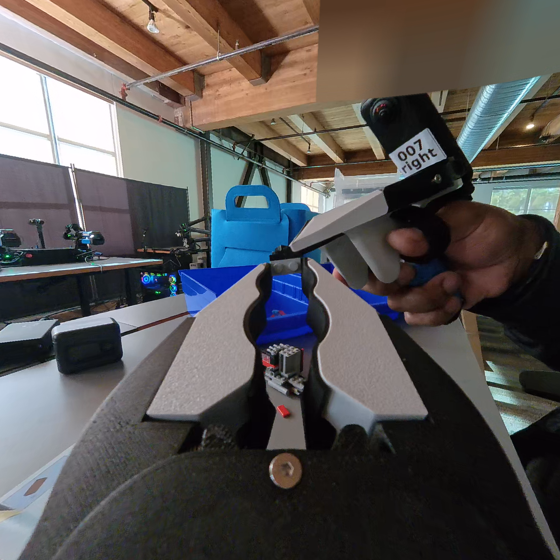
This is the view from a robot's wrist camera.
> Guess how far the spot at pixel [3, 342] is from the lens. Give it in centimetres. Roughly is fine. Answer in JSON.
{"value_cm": 39}
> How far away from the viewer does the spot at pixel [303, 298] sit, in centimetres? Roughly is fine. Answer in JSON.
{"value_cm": 56}
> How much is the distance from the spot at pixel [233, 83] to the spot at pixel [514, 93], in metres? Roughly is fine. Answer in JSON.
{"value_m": 3.67}
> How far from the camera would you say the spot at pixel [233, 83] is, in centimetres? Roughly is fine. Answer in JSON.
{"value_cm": 428}
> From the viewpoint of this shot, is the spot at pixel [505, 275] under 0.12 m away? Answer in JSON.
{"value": false}
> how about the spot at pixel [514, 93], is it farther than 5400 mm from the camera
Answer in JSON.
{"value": false}
